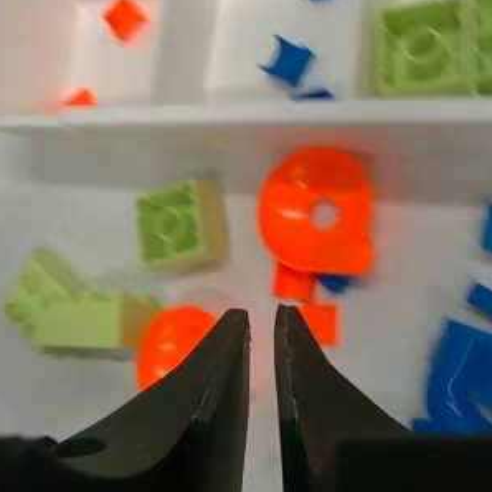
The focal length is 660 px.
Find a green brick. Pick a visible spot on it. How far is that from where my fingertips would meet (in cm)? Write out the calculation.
Where the fingertips would meet: pixel (262, 321), depth: about 14.9 cm
Green brick: pixel (180, 220), depth: about 27.3 cm
Ahead = object depth - fingertip depth = 27.3 - 14.9 = 12.4 cm
Right of the fingertips: about -3.9 cm
Down from the fingertips: about -2.6 cm
Straight-line distance = sqrt(ahead^2 + right^2 + down^2) = sqrt(12.4^2 + (-3.9)^2 + (-2.6)^2) = 13.3 cm
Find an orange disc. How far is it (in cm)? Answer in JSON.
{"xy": [177, 331], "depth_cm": 12.5}
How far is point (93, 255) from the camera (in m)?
0.315
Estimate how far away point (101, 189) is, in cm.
31.9
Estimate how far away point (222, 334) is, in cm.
13.0
